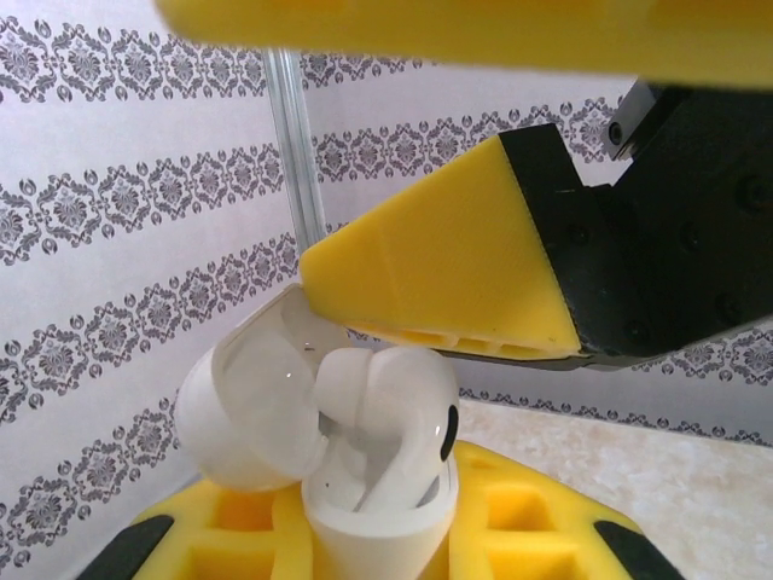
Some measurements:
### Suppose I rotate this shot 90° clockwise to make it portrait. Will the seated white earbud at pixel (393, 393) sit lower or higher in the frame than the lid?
lower

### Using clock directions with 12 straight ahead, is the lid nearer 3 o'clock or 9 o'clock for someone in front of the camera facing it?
3 o'clock

